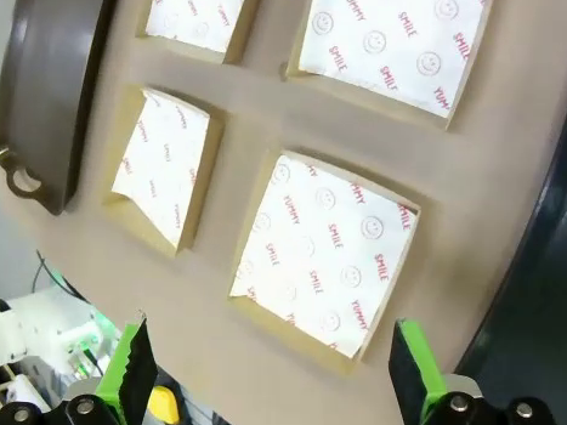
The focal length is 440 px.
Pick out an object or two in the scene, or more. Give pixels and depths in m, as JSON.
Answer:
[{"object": "paper-lined boxes", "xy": [328, 256], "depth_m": 0.351}]

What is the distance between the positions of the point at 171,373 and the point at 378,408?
249 mm

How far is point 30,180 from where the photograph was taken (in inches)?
23.99

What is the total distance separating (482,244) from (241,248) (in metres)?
0.19

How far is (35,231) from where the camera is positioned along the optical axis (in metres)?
0.62

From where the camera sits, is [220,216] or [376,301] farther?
[220,216]

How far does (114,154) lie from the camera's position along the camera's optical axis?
1.524 feet

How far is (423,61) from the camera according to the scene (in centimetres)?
29.4

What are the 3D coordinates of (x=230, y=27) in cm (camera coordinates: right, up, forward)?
(-4.8, 17.1, 37.9)

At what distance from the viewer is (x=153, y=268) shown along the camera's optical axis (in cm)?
47.0

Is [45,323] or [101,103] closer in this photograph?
[101,103]

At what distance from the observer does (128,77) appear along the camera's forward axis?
1.520 ft

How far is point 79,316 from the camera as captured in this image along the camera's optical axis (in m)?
0.75

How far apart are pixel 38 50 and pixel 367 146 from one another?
0.54 meters

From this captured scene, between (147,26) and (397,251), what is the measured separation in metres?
0.34

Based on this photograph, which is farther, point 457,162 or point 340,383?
point 340,383

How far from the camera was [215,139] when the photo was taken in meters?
0.39

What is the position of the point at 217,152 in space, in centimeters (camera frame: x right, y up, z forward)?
(-6.1, 5.6, 40.3)
